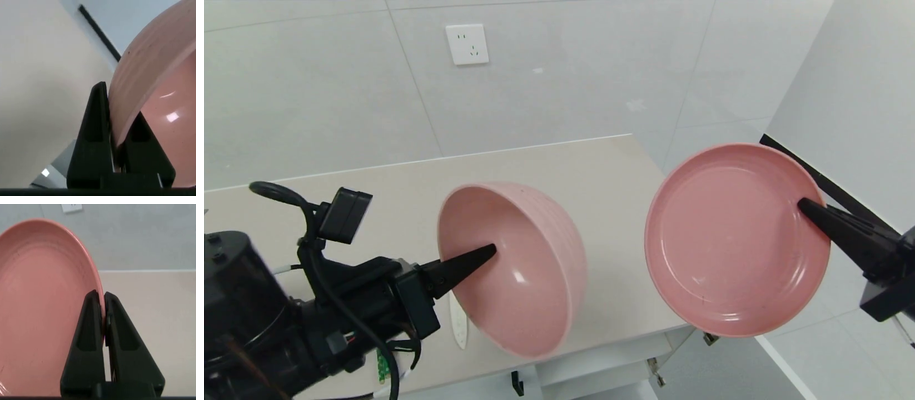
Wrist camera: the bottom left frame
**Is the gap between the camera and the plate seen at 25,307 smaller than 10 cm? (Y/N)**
N

